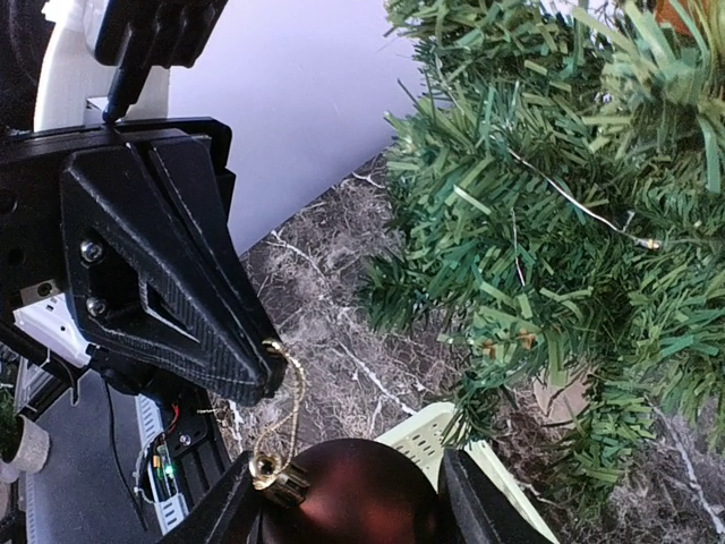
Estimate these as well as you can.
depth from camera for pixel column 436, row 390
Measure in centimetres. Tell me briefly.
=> Roughly 35.2 centimeters.
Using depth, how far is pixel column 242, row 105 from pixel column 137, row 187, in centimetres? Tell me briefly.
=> Just about 50.2 centimeters.
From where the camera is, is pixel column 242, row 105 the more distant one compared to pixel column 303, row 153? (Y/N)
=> N
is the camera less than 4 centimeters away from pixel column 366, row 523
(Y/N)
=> N
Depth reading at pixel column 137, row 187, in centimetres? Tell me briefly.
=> Estimated at 9.0 centimeters.
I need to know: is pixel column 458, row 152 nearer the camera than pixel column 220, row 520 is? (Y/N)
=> N
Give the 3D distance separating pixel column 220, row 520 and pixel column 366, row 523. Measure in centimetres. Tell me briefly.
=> Straight line: 3.0 centimeters.
